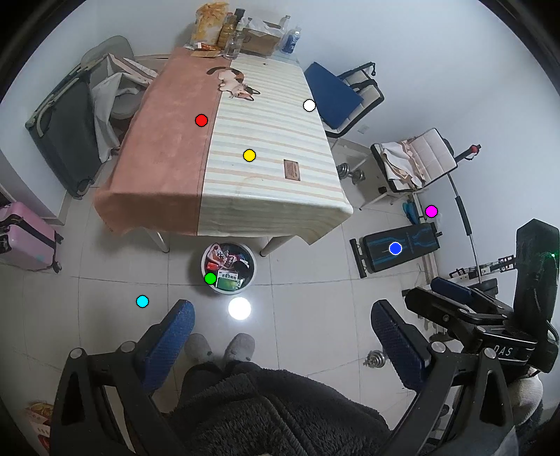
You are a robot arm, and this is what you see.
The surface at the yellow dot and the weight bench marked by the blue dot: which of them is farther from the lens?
weight bench marked by the blue dot
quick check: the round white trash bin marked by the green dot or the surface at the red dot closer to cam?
surface at the red dot
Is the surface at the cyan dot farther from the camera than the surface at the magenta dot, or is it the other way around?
surface at the magenta dot
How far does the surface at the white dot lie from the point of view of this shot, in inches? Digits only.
32
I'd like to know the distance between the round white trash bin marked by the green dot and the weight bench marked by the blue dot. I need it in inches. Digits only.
56
